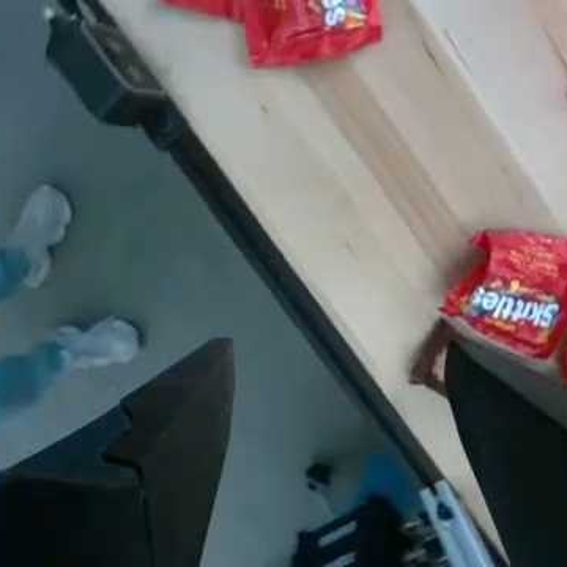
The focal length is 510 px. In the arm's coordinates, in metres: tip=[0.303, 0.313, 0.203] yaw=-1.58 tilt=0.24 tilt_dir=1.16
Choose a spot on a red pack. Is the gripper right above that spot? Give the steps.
Red pack: pixel (517, 298)
Going straight down, the gripper lands at: (400, 223)
Offset right in the image ≈ 0.066 m
Offset up in the image ≈ -0.036 m
Image right, in the arm's axes = (cos(yaw), sin(yaw)) = (cos(-1.58), sin(-1.58)) = (-0.009, -1.000)
Image up, in the arm's axes = (-sin(yaw), cos(yaw)) = (1.000, -0.009)
Move = offset right · image right + offset up · image up = 0.066 · (-0.009, -1.000) + (-0.036) · (1.000, -0.009) = (-0.037, -0.066) m
Target = tip + move = (0.303, 0.313) + (-0.037, -0.066) = (0.266, 0.247) m
Distance to move = √((-0.037)² + (-0.066)²) = 0.076 m
Lined up (within 0.02 m)? 0.076 ≥ 0.02, so no
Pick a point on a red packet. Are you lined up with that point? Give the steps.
Red packet: pixel (300, 30)
Going straight down, the gripper lands at: (400, 223)
Offset right in the image ≈ -0.056 m
Offset up in the image ≈ 0.103 m
Image right, in the arm's axes = (cos(yaw), sin(yaw)) = (cos(-1.58), sin(-1.58)) = (-0.009, -1.000)
Image up, in the arm's axes = (-sin(yaw), cos(yaw)) = (1.000, -0.009)
Move = offset right · image right + offset up · image up = -0.056 · (-0.009, -1.000) + 0.103 · (1.000, -0.009) = (0.104, 0.055) m
Target = tip + move = (0.303, 0.313) + (0.104, 0.055) = (0.407, 0.368) m
Distance to move = √(0.104² + 0.055²) = 0.118 m
Lined up (within 0.02 m)? 0.118 ≥ 0.02, so no
